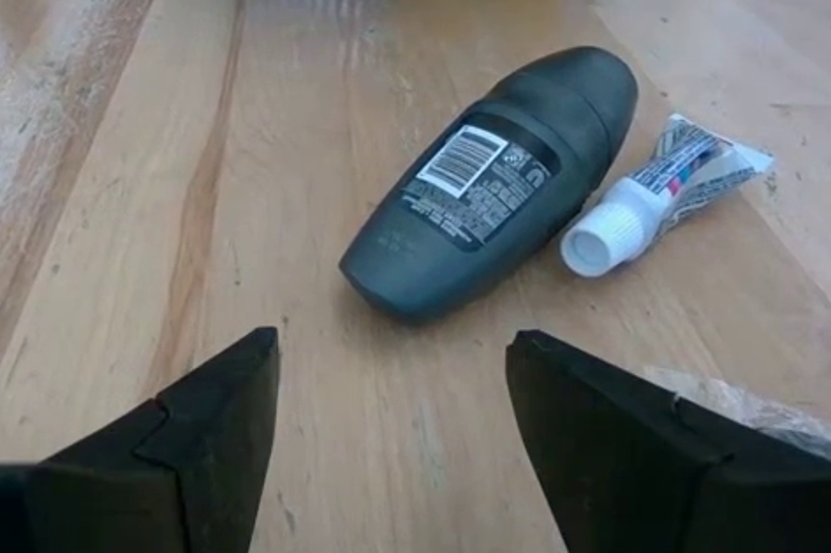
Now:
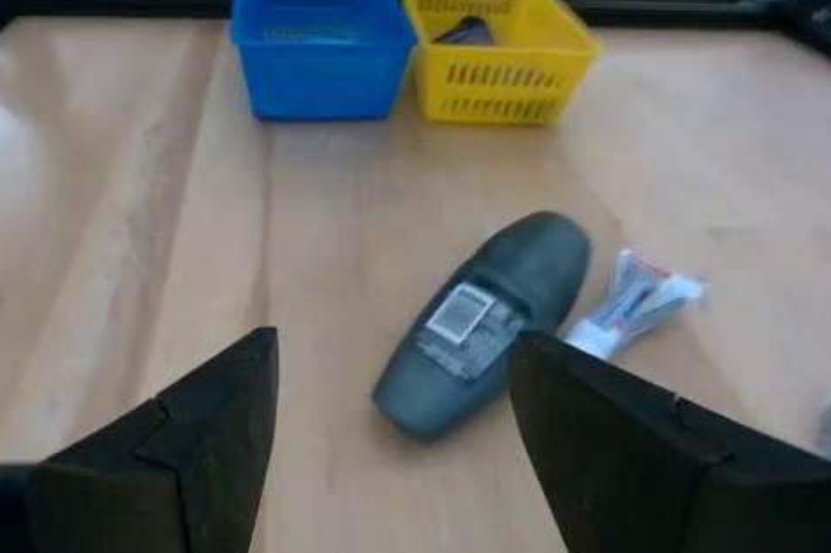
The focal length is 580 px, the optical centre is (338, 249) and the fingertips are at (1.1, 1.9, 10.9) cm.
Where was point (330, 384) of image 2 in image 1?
[291, 256]
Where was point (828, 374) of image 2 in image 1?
out of view
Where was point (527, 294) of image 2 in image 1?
[554, 139]
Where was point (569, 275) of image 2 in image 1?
[611, 117]
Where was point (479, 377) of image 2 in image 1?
[486, 238]
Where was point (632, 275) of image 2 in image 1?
[687, 136]
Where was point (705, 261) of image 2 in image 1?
[771, 135]
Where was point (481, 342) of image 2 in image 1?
[490, 194]
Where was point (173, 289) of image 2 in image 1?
[103, 147]
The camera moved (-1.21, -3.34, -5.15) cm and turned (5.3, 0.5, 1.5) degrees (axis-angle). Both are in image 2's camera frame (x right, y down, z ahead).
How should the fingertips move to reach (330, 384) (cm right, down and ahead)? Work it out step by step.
Match in image 1: (291, 256)
Lens distortion: small
Corrected for the turn = (291, 256) rotated by (-5.3, -0.5, -1.5) degrees = (287, 311)
Disparity in y = 311 - 384 = -73 px
Pixels from centre = 311 - 249 = 62 px
Depth = (focal length × move down - pixels from centre × move ahead) / disparity = (580 × (-3.34) - 62 × (-5.15)) / (-73) = (-1937.2 - (-319.3)) / (-73) = -1617.9 / (-73) = 22.2 cm
Right of the camera = (x - centre x) × depth / focal length = (330 - 338) × 22.2 / 580 = -0.3 cm
Down from the camera = (y - centre y) × depth / focal length = (384 - 249) × 22.2 / 580 = 5.2 cm
From the fingertips = (right, down, depth) - fingertips = (-0.3, 5.2, 22.2) - (1.1, 1.9, 10.9) = (-1.4, 3.3, 11.3) cm
Would closing now pinch that exact spot? no
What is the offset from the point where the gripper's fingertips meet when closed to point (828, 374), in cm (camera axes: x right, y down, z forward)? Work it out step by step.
Match in image 1: out of view, so can't triangulate
Depth by eye ≈ 23.5 cm
Right of the camera ≈ 20.1 cm
Down from the camera ≈ 5.1 cm
From the fingertips = (right, down, depth) - fingertips = (20.1, 5.1, 23.5) - (1.1, 1.9, 10.9) = (19.0, 3.2, 12.6) cm
Would closing now pinch that exact spot? no
